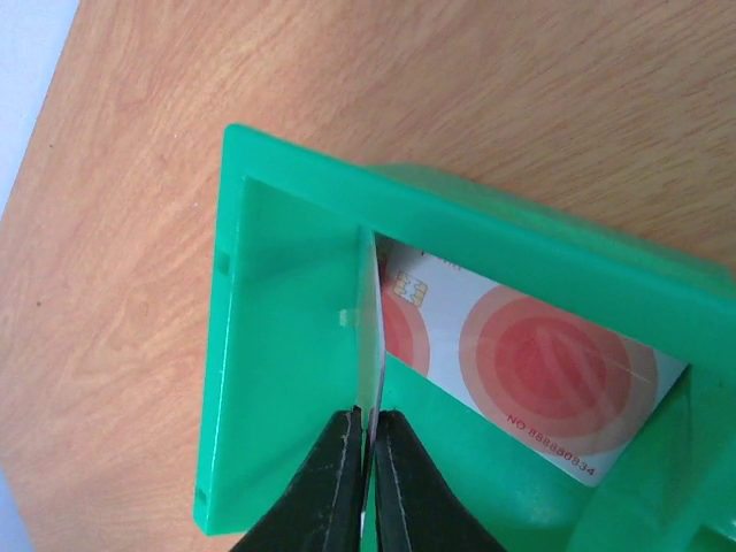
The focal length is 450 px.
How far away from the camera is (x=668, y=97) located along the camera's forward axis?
0.119 metres

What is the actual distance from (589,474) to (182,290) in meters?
0.235

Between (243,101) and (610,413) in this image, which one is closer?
(610,413)

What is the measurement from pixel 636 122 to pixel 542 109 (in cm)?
2.6

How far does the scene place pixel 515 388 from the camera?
0.443 feet

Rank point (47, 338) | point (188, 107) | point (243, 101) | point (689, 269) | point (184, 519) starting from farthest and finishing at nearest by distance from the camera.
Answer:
1. point (47, 338)
2. point (184, 519)
3. point (188, 107)
4. point (243, 101)
5. point (689, 269)

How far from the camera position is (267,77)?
200 millimetres

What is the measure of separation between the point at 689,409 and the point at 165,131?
0.865 ft

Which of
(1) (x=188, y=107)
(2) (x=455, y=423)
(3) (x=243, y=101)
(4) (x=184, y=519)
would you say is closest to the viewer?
(2) (x=455, y=423)

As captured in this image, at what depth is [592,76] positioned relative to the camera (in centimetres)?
12.7

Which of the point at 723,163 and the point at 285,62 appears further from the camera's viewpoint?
the point at 285,62

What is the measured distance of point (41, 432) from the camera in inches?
20.34

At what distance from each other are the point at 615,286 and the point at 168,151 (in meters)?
0.251

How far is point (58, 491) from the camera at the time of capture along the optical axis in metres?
0.529

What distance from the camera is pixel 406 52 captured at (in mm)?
159

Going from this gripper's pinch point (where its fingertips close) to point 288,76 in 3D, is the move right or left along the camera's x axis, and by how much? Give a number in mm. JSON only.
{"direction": "left", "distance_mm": 33}

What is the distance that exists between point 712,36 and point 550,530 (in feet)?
0.511

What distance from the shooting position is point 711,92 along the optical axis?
11.4cm

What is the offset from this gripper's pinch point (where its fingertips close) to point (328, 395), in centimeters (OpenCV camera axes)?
(-1.5, 1.5, 8.4)

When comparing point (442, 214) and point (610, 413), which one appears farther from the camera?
point (610, 413)

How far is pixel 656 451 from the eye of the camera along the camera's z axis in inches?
4.00

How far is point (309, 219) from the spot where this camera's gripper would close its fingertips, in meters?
0.061

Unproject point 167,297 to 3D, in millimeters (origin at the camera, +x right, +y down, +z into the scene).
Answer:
(-126, 16, 289)

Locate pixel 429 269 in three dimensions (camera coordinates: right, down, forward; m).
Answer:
(0.020, -0.001, 0.142)

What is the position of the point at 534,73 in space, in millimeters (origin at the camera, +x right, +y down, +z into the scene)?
(51, -61, 136)

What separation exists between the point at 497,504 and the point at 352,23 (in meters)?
0.188

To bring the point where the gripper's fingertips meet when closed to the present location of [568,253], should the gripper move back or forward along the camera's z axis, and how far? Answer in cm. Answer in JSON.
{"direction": "back", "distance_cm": 2.7}
